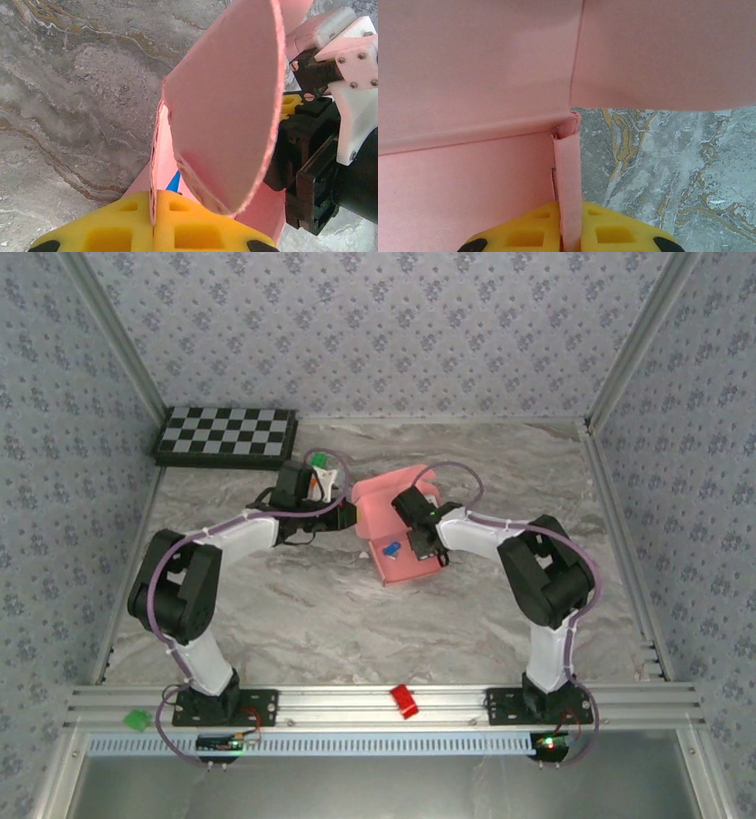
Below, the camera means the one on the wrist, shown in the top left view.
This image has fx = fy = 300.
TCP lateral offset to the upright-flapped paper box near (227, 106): right by 15 mm
